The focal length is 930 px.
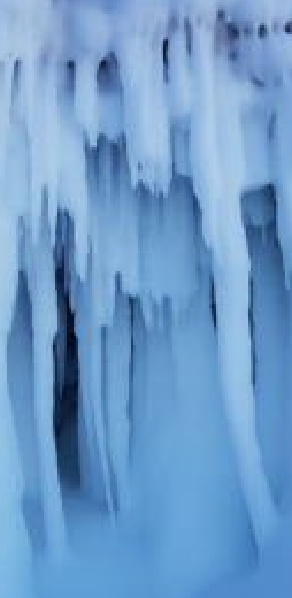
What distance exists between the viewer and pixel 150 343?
6300 mm

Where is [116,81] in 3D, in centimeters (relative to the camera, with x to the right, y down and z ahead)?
(-18, -129, 554)

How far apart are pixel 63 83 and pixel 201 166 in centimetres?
95

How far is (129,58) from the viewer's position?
5382 mm

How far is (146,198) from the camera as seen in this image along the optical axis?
6.05 metres

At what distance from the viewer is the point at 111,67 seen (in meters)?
5.53

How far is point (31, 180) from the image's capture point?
5380mm

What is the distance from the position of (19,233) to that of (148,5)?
5.01 feet

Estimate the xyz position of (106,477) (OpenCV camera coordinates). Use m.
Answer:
(-0.25, 1.15, 5.94)

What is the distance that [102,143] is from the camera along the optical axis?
5.73m

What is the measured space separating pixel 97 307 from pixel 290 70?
1872mm

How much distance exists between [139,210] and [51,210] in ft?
2.49

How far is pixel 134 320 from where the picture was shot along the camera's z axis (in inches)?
254

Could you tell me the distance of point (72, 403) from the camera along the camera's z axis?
7.83m

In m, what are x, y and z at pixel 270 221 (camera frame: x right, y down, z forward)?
(0.81, -0.50, 6.08)

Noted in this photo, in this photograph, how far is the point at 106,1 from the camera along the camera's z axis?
5.43m

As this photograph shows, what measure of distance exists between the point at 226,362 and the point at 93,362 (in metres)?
0.99
